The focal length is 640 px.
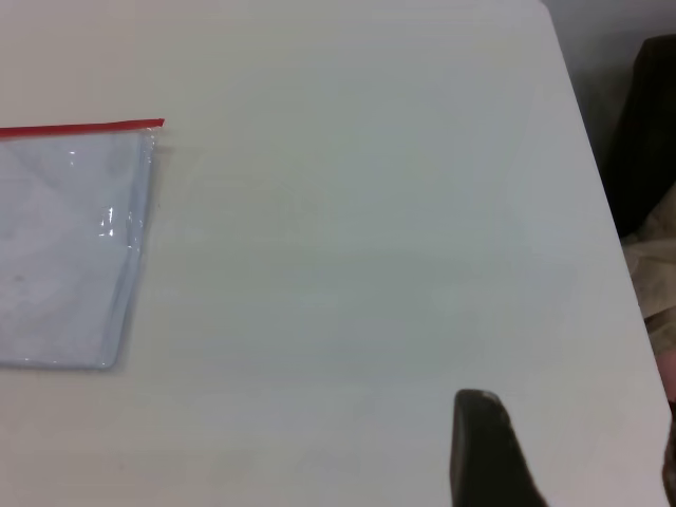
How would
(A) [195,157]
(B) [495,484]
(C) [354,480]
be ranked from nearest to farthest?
(B) [495,484] → (C) [354,480] → (A) [195,157]

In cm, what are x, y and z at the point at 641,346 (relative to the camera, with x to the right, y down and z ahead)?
(24.9, 7.1, 52.3)

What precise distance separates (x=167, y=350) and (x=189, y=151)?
203mm

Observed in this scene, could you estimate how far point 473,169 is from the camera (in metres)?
0.614

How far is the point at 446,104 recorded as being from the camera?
65.8 centimetres

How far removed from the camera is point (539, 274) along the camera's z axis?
1.822 feet

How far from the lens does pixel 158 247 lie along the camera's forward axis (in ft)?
1.820

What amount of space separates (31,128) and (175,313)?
0.251 m

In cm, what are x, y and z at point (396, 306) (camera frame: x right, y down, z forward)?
(5.4, 4.0, 53.4)

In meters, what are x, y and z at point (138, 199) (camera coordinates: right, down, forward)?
(-0.173, -0.054, 0.578)

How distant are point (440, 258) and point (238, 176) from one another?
201mm

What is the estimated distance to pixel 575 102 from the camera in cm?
66.4

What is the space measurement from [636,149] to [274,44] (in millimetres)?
529

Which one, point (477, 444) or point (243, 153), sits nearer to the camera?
point (477, 444)

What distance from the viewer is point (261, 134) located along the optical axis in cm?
62.7

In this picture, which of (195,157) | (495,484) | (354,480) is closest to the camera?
(495,484)

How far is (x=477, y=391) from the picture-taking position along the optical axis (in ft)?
1.637

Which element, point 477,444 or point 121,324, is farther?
point 121,324

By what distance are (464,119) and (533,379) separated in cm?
27.5

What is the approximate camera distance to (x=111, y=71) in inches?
26.10

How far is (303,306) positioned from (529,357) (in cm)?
18.6

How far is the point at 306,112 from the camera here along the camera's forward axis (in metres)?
0.645
